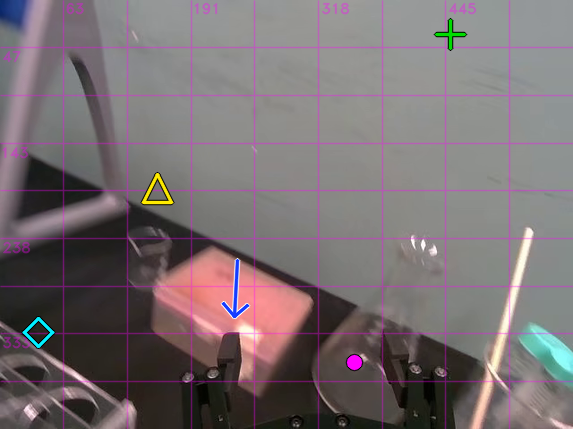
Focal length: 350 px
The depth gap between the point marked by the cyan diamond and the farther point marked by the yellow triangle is 54.6 cm.
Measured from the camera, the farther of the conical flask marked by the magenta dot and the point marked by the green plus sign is the point marked by the green plus sign.
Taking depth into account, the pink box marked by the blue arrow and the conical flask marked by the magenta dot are 10.5 cm apart.
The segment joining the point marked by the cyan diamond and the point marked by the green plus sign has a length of 62.9 cm.
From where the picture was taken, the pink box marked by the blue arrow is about 28.8 cm away.
